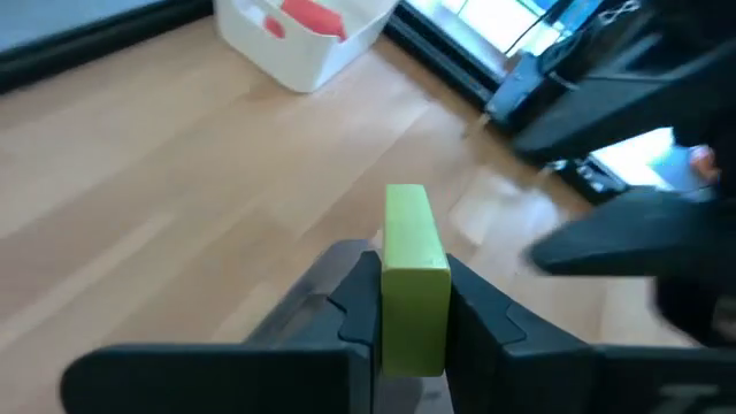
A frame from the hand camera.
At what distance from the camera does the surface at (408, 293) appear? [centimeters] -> 8.1 centimeters.
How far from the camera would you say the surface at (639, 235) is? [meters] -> 0.124 meters.
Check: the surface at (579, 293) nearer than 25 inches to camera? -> Yes.
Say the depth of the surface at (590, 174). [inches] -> 20.5 inches.
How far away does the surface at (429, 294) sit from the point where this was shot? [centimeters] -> 8.1 centimeters.
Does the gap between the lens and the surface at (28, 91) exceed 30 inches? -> No.
